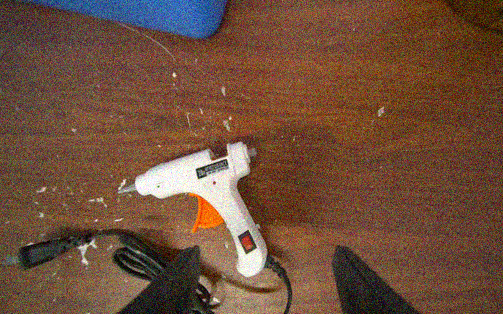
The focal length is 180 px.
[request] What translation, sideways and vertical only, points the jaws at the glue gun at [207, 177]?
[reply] 2.1 in to the left and 0.1 in up
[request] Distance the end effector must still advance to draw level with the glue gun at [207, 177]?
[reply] about 2.9 in
